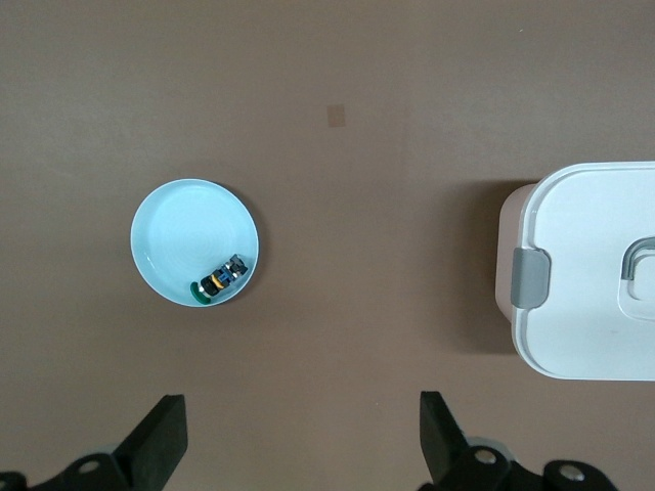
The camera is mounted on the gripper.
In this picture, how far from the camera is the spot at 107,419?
63.8 cm
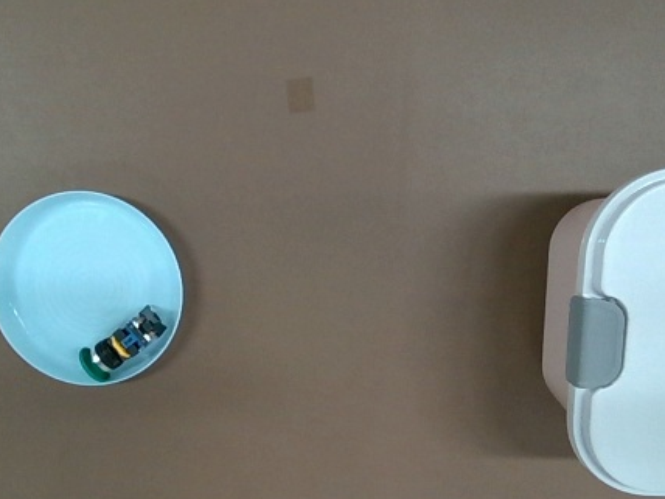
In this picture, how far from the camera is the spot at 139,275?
56.5 cm
